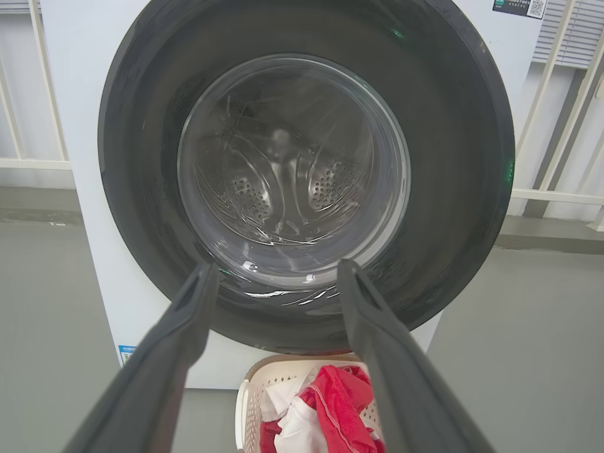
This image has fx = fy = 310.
The extra depth of the spot at pixel [69, 358] over the spot at pixel [151, 22] is 34 cm.
Looking through the camera, the spot at pixel [194, 151] is about 42 cm away.
The camera is separated from the spot at pixel [457, 368] by 74 cm.
